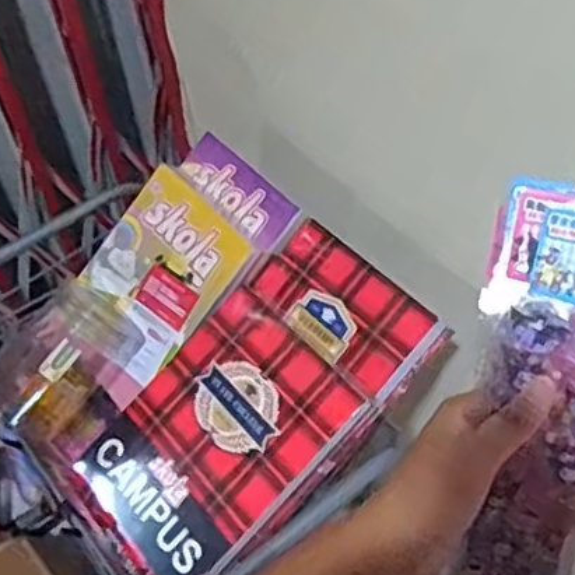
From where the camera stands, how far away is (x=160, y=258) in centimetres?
86.1

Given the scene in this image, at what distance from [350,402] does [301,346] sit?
7.0 cm

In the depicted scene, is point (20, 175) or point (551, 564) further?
point (20, 175)

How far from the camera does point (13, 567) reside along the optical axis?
134.7 cm

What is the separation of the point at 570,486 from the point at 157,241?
539 mm

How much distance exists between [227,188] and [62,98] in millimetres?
341

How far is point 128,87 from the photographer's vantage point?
112.2 cm

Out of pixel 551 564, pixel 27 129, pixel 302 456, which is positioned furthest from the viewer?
pixel 27 129

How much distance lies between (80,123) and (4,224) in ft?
0.570

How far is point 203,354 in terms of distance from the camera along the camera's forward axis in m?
0.783

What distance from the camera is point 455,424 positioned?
42.5 centimetres

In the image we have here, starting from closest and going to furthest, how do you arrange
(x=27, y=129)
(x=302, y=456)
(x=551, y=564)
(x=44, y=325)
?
(x=551, y=564) → (x=302, y=456) → (x=44, y=325) → (x=27, y=129)

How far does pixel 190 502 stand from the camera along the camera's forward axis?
2.393 feet

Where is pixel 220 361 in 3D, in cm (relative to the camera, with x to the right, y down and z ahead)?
(-6.2, 6.9, 77.5)

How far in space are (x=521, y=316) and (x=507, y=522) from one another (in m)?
0.118

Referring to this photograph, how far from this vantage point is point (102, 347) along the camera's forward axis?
84.6 centimetres

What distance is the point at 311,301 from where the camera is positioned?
78.6 centimetres

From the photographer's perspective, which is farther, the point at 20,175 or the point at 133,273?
the point at 20,175

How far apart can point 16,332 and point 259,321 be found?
1.124 ft

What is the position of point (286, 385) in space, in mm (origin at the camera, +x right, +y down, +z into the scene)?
(-1, 86, 734)

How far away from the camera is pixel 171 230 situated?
0.861m

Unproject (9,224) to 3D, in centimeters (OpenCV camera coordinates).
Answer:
(-37.8, -8.6, 114.1)
